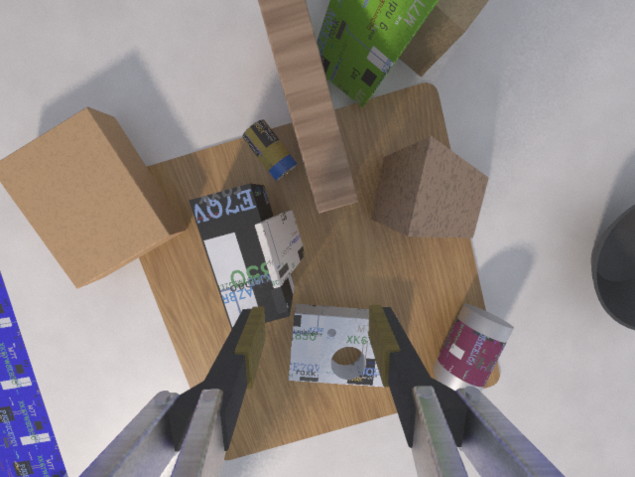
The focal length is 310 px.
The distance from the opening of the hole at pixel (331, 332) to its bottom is 0.005 metres.
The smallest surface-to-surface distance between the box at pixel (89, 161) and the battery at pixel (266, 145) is 0.096 metres.
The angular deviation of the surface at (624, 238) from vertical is 90 deg.
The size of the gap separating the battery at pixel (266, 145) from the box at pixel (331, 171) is 0.006 metres.
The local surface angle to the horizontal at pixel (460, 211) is 48 deg.
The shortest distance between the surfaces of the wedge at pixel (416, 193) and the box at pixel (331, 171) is 0.034 metres.
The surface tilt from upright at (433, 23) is 0 deg.
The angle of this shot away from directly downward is 9 deg.
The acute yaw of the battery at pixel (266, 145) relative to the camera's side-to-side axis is 53 deg.
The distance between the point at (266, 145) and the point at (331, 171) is 0.107 metres.
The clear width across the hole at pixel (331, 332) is 0.009 metres.
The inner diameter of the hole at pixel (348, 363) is 0.036 metres.
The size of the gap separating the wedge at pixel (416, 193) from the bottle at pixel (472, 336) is 0.068 metres.
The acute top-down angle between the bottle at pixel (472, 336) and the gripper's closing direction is 68 deg.
